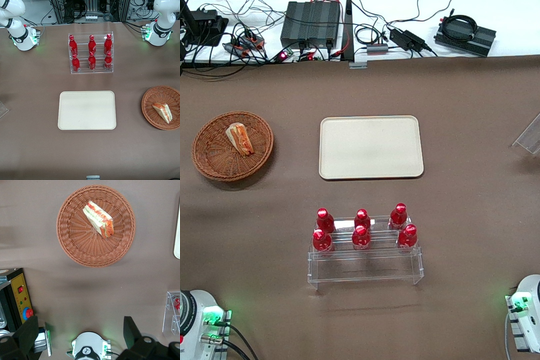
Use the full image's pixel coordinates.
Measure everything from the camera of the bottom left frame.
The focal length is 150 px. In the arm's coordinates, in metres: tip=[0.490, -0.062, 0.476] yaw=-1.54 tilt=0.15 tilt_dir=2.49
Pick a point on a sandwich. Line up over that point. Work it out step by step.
Sandwich: at (99, 218)
Going straight down, the gripper lands at: (99, 253)
Error right in the image ≈ 0.002 m
Error up in the image ≈ 0.128 m
Image right, in the arm's axes = (cos(yaw), sin(yaw)) = (cos(-1.54), sin(-1.54)) = (0.031, -1.000)
Image up, in the arm's axes = (-sin(yaw), cos(yaw)) = (1.000, 0.031)
Move = error right × image right + error up × image up = 0.002 × (0.031, -1.000) + 0.128 × (1.000, 0.031) = (0.128, 0.002) m
Target = tip + move = (0.490, -0.062) + (0.128, 0.002) = (0.618, -0.060) m
Length of the move = √(0.128² + 0.002²) = 0.128 m
Lined up before the move (within 0.02 m)? 0.128 ≥ 0.02, so no
